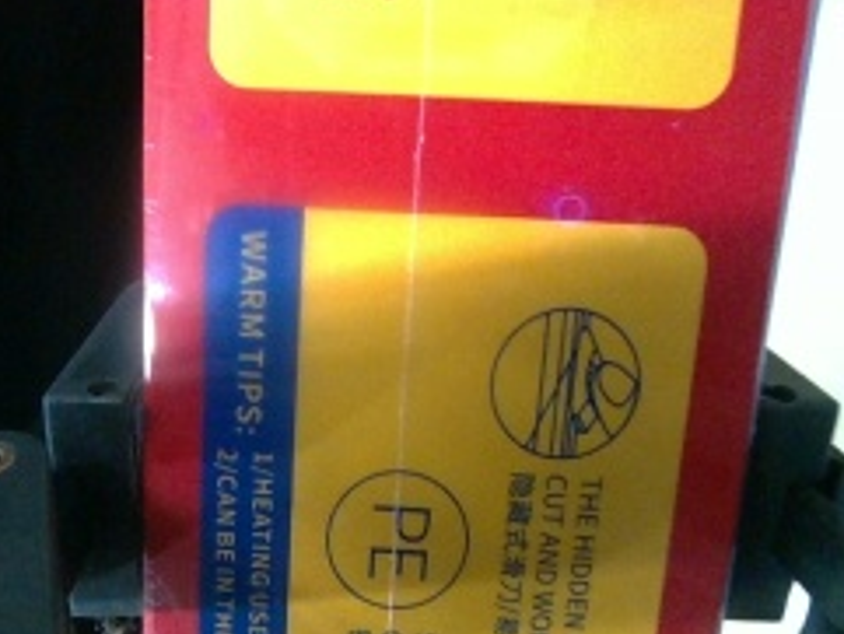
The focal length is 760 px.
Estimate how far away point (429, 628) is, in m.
0.074
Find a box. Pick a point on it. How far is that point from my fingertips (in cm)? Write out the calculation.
Where the fingertips would meet: at (384, 334), depth ≈ 11.2 cm
Box: at (478, 54), depth ≈ 6.2 cm
Ahead = object depth − fingertip depth = 6.2 − 11.2 = -5.0 cm
Right of the fingertips ≈ 0.4 cm
Down from the fingertips ≈ -2.6 cm
Straight-line distance = √(ahead² + right² + down²) = √((-5.0)² + 0.4² + (-2.6)²) = 5.6 cm
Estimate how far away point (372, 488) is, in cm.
7.1
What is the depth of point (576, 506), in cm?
7.1
